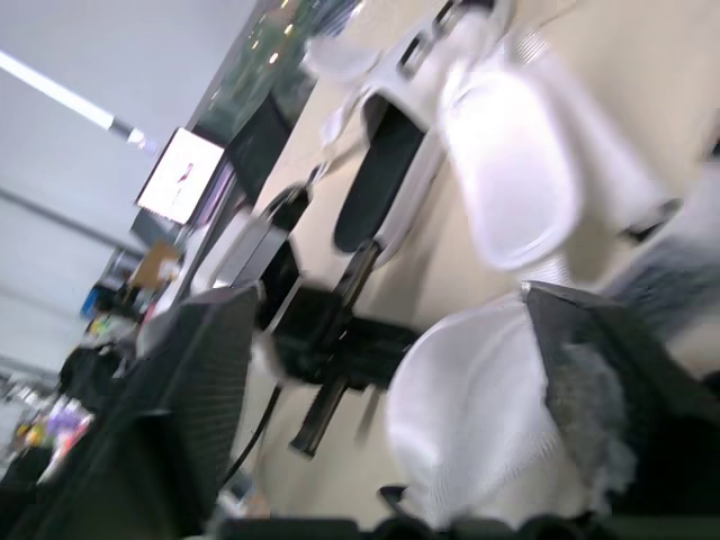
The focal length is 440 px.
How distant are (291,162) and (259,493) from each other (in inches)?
20.85

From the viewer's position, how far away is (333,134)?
43.6 cm

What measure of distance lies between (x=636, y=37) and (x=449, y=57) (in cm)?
13.7

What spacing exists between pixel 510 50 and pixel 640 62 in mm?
113

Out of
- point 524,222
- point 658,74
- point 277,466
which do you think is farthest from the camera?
point 277,466

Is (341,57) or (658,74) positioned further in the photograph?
(341,57)

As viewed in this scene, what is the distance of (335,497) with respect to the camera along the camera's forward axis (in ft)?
0.878

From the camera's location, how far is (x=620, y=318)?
0.243ft

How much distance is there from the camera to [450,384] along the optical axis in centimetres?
16.3

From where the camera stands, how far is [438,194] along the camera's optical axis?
1.080ft

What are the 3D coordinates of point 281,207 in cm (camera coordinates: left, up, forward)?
(3.9, 3.2, 22.0)

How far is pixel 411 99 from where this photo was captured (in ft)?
1.097

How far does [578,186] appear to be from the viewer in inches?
5.64

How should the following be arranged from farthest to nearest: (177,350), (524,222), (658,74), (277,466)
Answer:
(277,466), (658,74), (524,222), (177,350)

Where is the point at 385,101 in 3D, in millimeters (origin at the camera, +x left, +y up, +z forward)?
(-22, 149, 385)

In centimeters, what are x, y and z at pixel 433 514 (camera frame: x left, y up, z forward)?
(-2.4, -8.1, 14.5)

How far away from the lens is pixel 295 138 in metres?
0.792

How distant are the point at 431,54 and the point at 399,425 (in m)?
0.293

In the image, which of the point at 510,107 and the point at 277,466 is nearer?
the point at 510,107

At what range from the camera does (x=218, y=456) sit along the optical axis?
0.256 feet

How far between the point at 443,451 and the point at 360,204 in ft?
0.810

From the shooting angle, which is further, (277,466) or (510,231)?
(277,466)

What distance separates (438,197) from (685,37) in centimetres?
16.5
